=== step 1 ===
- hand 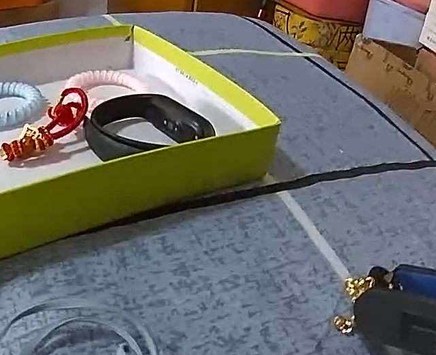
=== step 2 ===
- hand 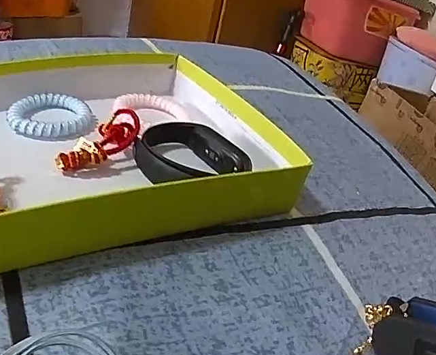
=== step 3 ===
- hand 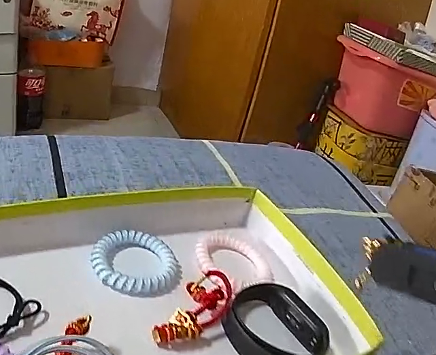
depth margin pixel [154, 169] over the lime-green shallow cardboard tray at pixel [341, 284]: 10.9 centimetres
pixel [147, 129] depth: 167.1 centimetres
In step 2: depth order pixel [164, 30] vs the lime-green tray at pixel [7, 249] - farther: pixel [164, 30]
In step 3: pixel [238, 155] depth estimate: 43.1 centimetres
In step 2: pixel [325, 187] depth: 27.3 centimetres
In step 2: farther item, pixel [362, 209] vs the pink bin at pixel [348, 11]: the pink bin at pixel [348, 11]
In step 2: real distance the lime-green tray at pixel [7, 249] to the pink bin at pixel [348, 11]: 106.0 centimetres
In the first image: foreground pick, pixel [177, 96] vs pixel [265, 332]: pixel [265, 332]
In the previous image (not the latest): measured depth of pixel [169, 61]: 31.0 centimetres
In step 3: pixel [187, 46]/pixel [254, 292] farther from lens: pixel [187, 46]
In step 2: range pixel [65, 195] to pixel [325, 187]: 16.6 centimetres
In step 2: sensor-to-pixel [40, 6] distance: 138.7 centimetres
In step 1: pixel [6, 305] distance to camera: 12.5 centimetres
